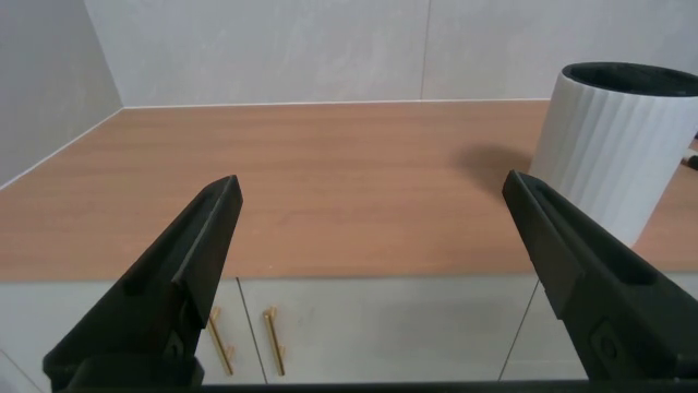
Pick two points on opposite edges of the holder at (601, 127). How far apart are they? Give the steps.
Actual span ≈ 15.2 cm
Edge pixels: (551, 100), (676, 168)
Span in pixels = sqrt((676 - 551)^2 + (168 - 100)^2) = 142 px
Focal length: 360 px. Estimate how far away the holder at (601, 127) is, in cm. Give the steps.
Distance = focal length * actual span / span in pixels = 360 * 15.2 / 142 = 38.5 cm
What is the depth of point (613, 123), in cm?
36.7
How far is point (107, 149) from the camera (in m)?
0.718
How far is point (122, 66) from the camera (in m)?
0.854
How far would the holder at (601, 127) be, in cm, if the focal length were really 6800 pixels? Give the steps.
Distance = focal length * actual span / span in pixels = 6800 * 15.2 / 142 = 727.9 cm
